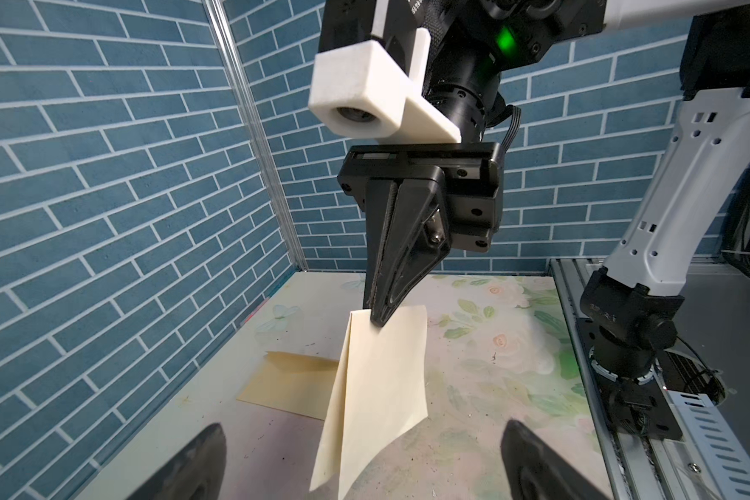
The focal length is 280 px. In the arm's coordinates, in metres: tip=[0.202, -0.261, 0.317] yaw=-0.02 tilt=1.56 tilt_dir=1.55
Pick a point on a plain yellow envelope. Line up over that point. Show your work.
Plain yellow envelope: at (376, 408)
Spot straight below the gripper: below the picture
Error right in the picture ≈ -0.002 m
Error up in the picture ≈ 0.064 m
Picture right, in the arm's axes = (cos(yaw), sin(yaw)) = (cos(-0.02), sin(-0.02)) = (1.000, -0.020)
Picture up, in the arm's axes = (-sin(yaw), cos(yaw)) = (0.020, 1.000)
Move = error right × picture right + error up × picture up = -0.002 × (1.000, -0.020) + 0.064 × (0.020, 1.000) = (-0.001, 0.064) m
Target = tip + move = (0.202, -0.261) + (-0.001, 0.064) = (0.201, -0.197) m
Length of the move = √((-0.001)² + 0.064²) = 0.064 m
Lined up before the move (within 0.02 m)? 0.064 ≥ 0.02, so no
